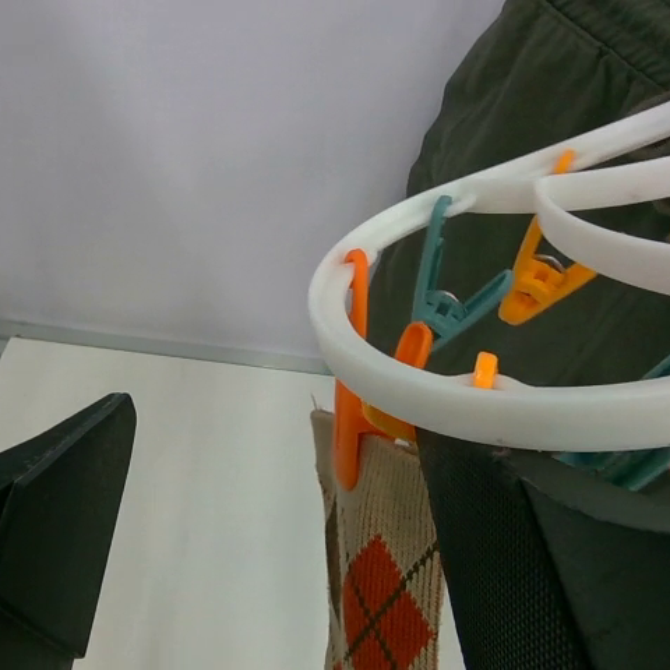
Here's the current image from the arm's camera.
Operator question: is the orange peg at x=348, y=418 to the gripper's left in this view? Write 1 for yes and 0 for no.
0
